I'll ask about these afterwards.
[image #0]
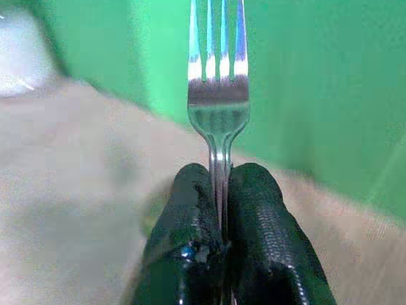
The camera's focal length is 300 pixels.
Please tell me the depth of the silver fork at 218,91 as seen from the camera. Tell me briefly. Maybe 11.4 cm.
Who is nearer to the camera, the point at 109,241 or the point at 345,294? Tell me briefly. The nearer one is the point at 345,294.
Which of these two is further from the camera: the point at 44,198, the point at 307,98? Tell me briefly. The point at 44,198 is the farther one.
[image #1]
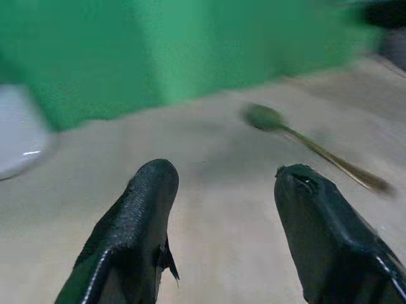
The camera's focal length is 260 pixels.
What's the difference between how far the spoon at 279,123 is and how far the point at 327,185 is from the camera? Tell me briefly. That's about 24.5 cm.
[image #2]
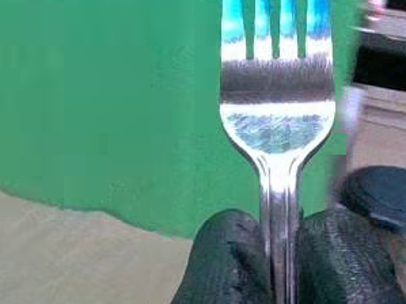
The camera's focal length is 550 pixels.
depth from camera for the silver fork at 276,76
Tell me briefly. About 12.3 cm from the camera.
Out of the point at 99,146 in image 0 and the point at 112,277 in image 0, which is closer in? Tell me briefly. Going with the point at 112,277 in image 0.
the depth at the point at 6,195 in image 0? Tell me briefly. Its depth is about 27.1 cm.
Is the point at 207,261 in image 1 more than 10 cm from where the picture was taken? yes
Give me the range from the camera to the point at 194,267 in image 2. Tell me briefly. About 7.7 cm.
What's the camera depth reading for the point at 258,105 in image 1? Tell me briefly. 35.9 cm, roughly.
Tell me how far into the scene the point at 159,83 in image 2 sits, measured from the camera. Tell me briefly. It's roughly 34.0 cm from the lens.
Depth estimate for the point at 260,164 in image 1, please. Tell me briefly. Maybe 27.9 cm.
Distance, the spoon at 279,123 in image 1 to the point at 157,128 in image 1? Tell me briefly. approx 16.8 cm
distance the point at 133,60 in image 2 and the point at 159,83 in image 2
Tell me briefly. ~2.1 cm
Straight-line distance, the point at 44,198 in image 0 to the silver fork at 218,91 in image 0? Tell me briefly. I get 22.3 cm.
